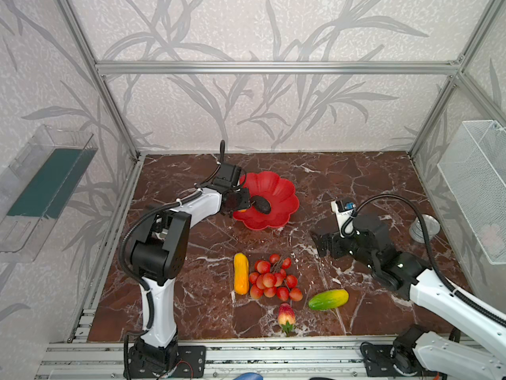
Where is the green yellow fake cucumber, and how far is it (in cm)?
(327, 299), 81.9 cm
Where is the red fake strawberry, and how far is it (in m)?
(286, 317), 0.783 m
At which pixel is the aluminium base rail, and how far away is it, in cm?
(81, 362), 76.7 cm
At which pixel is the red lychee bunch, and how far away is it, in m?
(270, 279), 0.811 m
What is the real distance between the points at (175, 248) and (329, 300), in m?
0.492
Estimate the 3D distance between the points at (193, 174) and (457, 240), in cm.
99.5
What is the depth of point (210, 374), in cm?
74.3
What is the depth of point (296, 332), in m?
0.806
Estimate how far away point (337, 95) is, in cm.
108.0
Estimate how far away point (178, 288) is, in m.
0.884
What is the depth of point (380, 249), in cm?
60.2
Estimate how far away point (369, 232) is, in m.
0.605
